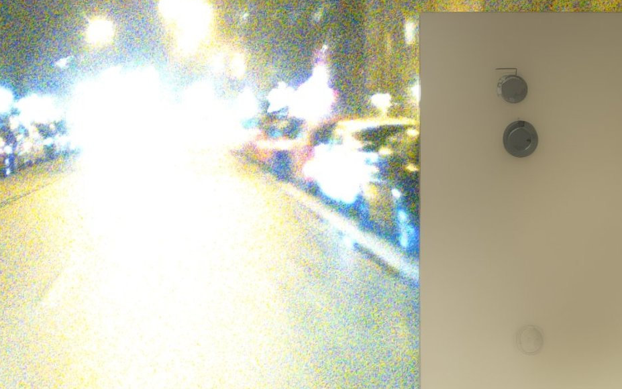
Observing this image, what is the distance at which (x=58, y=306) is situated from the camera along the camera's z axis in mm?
8679

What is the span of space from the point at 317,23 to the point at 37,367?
1296 inches

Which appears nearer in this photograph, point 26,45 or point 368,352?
point 368,352

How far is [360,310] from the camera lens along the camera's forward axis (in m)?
8.85

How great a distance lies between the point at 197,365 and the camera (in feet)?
22.9

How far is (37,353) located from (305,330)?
6.38 ft

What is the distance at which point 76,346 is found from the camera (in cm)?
724

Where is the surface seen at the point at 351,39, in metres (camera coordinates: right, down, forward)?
(1.47, -5.27, 38.86)

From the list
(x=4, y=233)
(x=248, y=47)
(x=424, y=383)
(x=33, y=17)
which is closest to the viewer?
(x=424, y=383)

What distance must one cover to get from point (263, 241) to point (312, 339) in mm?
6037

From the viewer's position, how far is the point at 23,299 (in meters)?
9.03

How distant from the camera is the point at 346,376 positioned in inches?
263

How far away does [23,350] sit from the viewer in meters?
7.11

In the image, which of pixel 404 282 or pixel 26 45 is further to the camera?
pixel 26 45

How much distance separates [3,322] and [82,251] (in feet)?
14.1

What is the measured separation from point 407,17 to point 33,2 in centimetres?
2235

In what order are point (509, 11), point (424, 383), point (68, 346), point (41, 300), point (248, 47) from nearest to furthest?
point (424, 383), point (68, 346), point (41, 300), point (509, 11), point (248, 47)

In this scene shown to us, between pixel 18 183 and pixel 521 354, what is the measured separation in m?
21.7

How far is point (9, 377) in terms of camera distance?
661cm

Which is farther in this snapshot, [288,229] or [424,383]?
[288,229]

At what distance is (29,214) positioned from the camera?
1606 cm

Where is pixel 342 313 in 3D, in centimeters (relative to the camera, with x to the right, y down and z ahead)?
(24, 88, 860)

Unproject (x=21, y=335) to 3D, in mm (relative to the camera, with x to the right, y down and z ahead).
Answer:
(-2038, 950, 7575)
